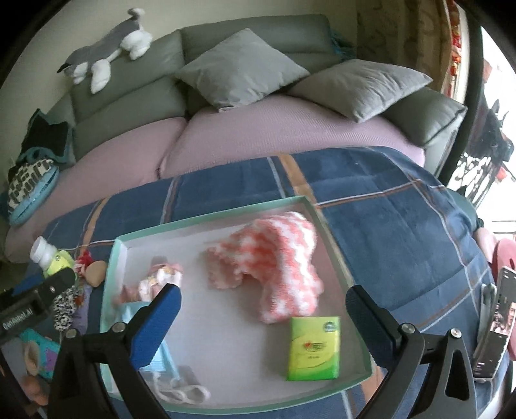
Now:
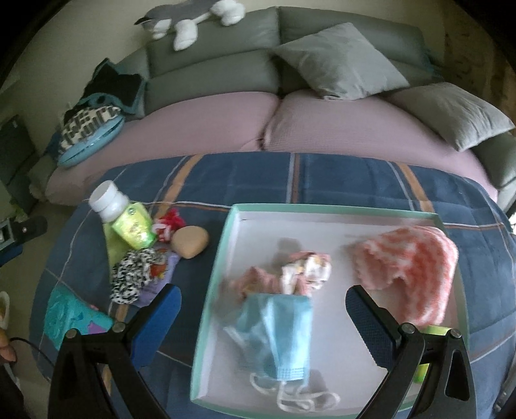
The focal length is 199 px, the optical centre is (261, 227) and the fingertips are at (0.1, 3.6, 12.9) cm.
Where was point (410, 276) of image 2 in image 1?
[258, 269]
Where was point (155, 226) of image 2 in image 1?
[75, 266]
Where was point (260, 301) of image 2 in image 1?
[122, 309]
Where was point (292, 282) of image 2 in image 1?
[149, 292]
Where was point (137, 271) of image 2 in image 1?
[66, 302]
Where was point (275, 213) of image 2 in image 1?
[149, 236]
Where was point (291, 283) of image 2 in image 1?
[148, 293]
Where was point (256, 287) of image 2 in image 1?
[127, 300]
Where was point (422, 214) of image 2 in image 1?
[286, 201]
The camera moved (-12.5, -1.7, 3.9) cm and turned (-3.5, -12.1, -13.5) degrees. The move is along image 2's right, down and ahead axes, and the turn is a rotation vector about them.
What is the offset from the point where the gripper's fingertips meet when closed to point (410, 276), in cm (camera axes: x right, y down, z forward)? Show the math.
In image 1: (258, 269)
Lens distortion: too large to triangulate
Estimated depth ~ 15.8 cm
Right of the camera ~ 15.3 cm
Down from the camera ~ 5.0 cm
Offset = (right, down, depth) - fingertips = (15.3, 5.0, 15.8) - (0.1, 3.6, 12.9) = (15.2, 1.4, 2.9) cm
Between the fingers? no
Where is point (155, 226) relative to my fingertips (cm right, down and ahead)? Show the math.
In image 1: (75, 266)
Lens distortion: too large to triangulate
Estimated depth ~ 24.6 cm
Right of the camera ~ -14.5 cm
Down from the camera ~ -0.1 cm
Offset = (right, down, depth) - fingertips = (-14.5, -0.1, 24.6) - (0.1, 3.6, 12.9) = (-14.6, -3.7, 11.7) cm
Between the fingers? no
